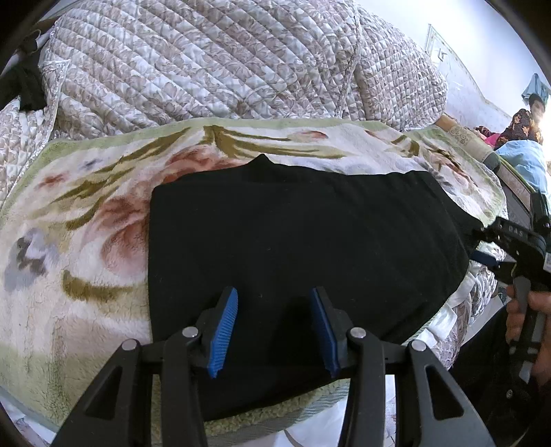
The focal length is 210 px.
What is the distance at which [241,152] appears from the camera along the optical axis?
0.294 metres

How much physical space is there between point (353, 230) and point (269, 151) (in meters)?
0.193

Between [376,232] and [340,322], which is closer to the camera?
[340,322]

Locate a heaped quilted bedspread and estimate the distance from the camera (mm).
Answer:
(213, 66), 347 mm

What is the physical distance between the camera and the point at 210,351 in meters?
0.067

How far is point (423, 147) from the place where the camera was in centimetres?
45.0

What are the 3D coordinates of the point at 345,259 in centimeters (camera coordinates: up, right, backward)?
(-1.8, 5.9, -16.1)

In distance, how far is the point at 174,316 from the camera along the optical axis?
0.362 feet

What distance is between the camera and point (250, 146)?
0.315 m

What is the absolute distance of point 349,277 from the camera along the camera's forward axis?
149mm

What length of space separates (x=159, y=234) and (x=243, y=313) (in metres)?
0.090

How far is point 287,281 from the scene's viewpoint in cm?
13.8

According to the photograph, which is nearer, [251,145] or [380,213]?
[380,213]

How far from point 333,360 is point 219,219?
0.433ft

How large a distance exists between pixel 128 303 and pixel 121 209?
4.69 inches

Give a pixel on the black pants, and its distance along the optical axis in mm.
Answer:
(302, 247), 161 mm

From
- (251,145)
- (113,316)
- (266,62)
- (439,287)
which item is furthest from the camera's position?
(266,62)

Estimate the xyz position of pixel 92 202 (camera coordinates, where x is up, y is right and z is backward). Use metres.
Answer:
(0.041, -0.216, -0.183)

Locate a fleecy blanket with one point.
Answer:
(85,214)

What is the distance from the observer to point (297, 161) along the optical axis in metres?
0.293
